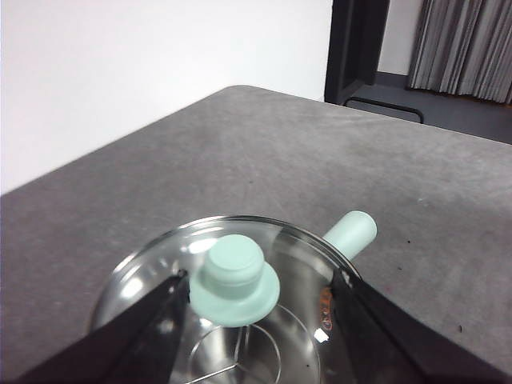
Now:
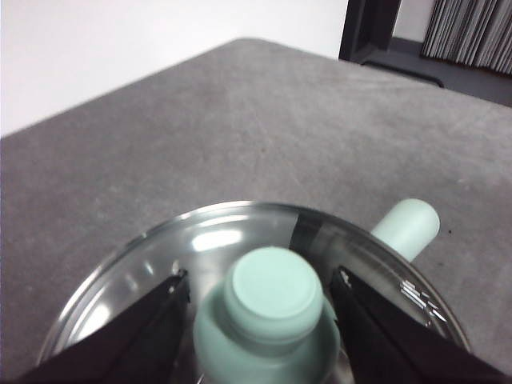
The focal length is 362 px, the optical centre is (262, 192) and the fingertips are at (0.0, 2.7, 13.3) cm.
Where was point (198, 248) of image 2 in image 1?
[194, 251]
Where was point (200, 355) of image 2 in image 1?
[194, 304]
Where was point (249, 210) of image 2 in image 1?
[230, 223]
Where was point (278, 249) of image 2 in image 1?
[238, 234]
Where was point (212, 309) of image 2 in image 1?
[200, 278]
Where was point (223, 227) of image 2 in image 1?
[212, 236]
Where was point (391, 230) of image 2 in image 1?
[337, 235]
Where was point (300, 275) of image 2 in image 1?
[248, 246]
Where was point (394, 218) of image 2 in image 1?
[340, 226]
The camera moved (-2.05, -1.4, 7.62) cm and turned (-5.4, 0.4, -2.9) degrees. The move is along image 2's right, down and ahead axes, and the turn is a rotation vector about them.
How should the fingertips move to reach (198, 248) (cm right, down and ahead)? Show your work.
Same point in image 1: (194, 251)
Lens distortion: small
Without the rotation = (194, 251) rotated by (5.4, -0.4, 2.9) degrees = (190, 213)
Shift in y = 213 − 248 = -35 px
Pixels from centre = 213 − 192 = 21 px
Depth = (focal length × move down − pixels from centre × move ahead) / shift = (362 × (-1.4) − 21 × 7.62) / (-35) = (-506.8 − 160.02) / (-35) = -666.82 / (-35) = 19.1 cm
Right of the camera = (x − centre x) × depth / focal length = (198 − 262) × 19.1 / 362 = -3.4 cm
Down from the camera = (y − centre y) × depth / focal length = (248 − 192) × 19.1 / 362 = 3.0 cm
Offset = (right, down, depth) − fingertips = (-3.4, 3.0, 19.1) − (0.0, 2.7, 13.3) = (-3.4, 0.3, 5.8) cm
If I closed now, would that point be between the fingertips? no
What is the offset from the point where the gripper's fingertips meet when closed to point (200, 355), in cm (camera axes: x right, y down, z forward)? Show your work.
Same point in image 1: (194, 304)
Lens distortion: small
Without the rotation = (194, 304) rotated by (5.4, -0.4, 2.9) degrees = (188, 264)
Shift in y = 264 − 355 = -91 px
Pixels from centre = 264 − 192 = 72 px
Depth = (focal length × move down − pixels from centre × move ahead) / shift = (362 × (-1.4) − 72 × 7.62) / (-91) = (-506.8 − 548.64) / (-91) = -1055.44 / (-91) = 11.6 cm
Right of the camera = (x − centre x) × depth / focal length = (200 − 262) × 11.6 / 362 = -2.0 cm
Down from the camera = (y − centre y) × depth / focal length = (355 − 192) × 11.6 / 362 = 5.2 cm
Offset = (right, down, depth) − fingertips = (-2.0, 5.2, 11.6) − (0.0, 2.7, 13.3) = (-2.0, 2.5, -1.7) cm
If I closed now, would that point be between the fingertips? maybe
